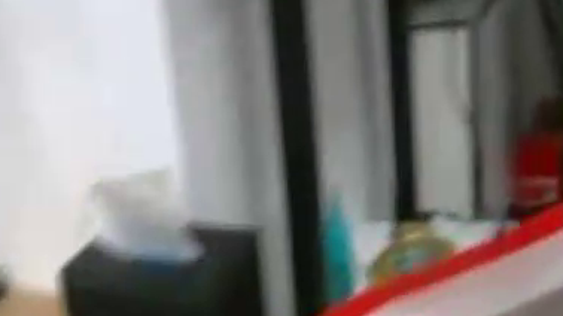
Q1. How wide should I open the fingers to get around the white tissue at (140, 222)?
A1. Around 4.2 inches, I'd say.

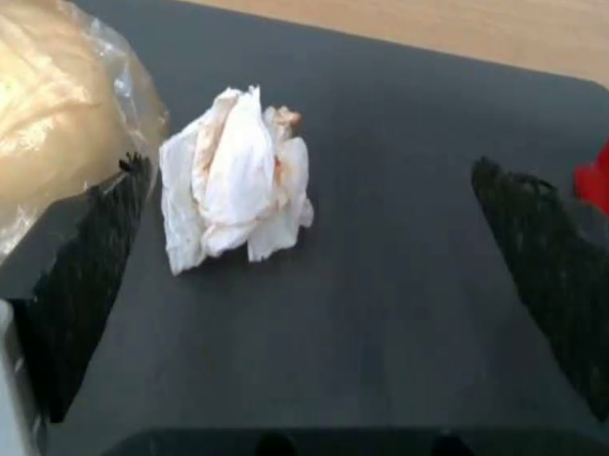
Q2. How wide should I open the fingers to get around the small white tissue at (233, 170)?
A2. Around 2.2 inches, I'd say.

